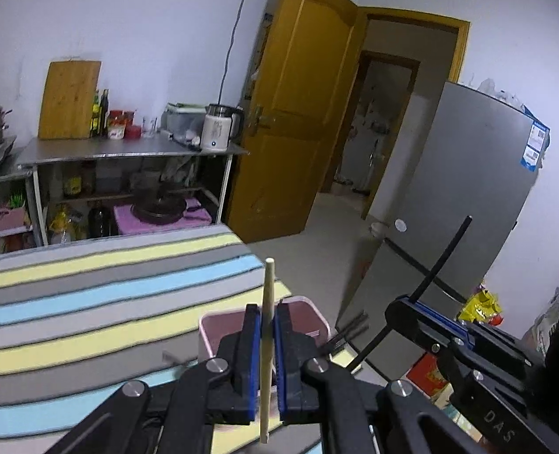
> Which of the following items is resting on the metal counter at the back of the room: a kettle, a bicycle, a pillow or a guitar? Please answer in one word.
Kettle
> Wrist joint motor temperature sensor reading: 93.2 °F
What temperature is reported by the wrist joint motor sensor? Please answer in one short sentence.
The wrist joint motor sensor reports a temperature of 93.2 °F.
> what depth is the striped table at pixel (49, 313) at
31.7 centimetres
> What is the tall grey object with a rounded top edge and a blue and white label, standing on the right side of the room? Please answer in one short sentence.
It is a refrigerator.
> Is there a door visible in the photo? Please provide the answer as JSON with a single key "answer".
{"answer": "yes"}
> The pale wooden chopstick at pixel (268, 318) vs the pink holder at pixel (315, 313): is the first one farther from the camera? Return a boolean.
false
